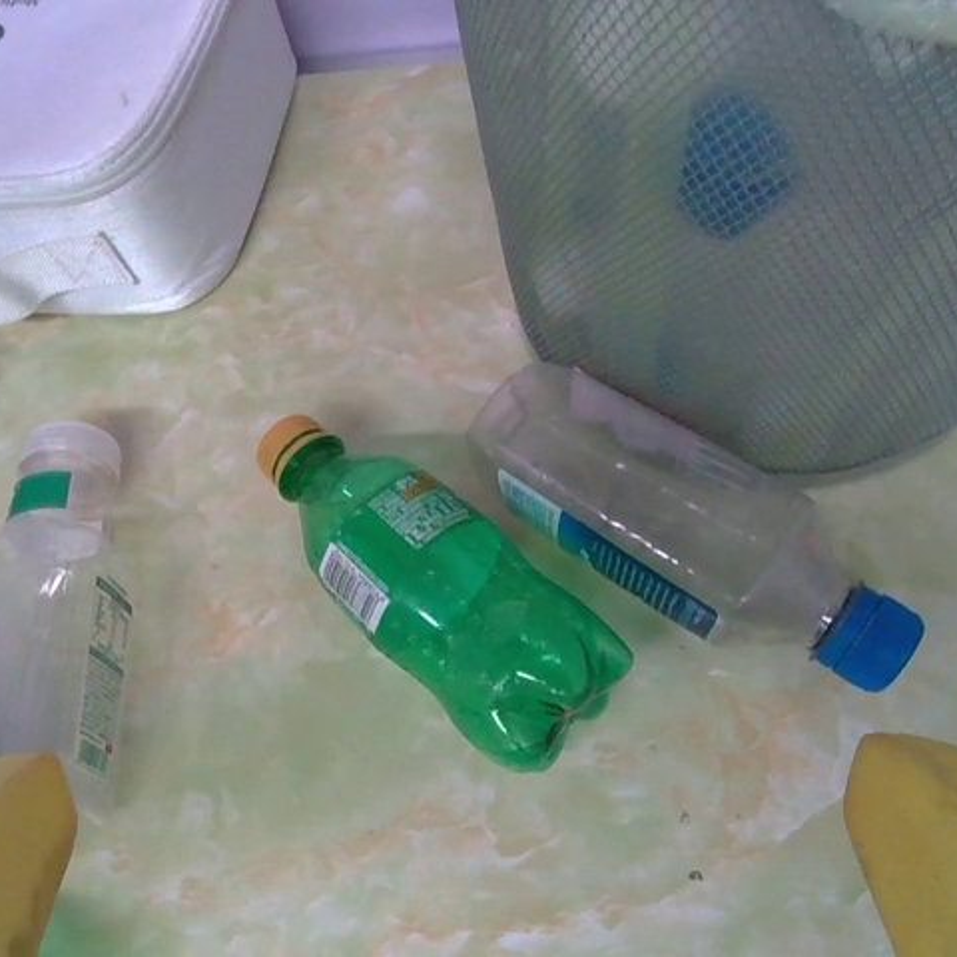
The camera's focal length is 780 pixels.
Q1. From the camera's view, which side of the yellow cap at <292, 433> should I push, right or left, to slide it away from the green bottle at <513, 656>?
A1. right

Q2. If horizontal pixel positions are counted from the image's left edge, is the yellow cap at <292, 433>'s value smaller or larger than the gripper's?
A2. smaller

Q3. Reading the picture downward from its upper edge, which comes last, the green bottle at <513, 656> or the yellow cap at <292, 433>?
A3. the green bottle

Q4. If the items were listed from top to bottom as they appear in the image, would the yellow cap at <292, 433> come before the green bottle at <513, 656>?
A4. yes

